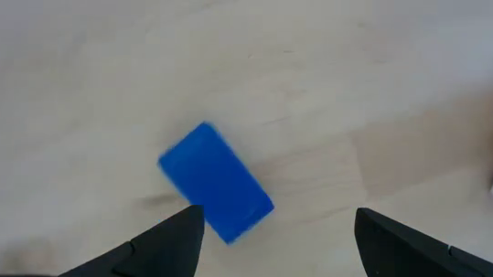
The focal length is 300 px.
Input: How far forward must the end effector still travel before its fingertips come level with the blue block? Roughly is fine. Tell me briefly.
Output: 6 centimetres.
Input: The blue block — left of the gripper or not?
Output: yes
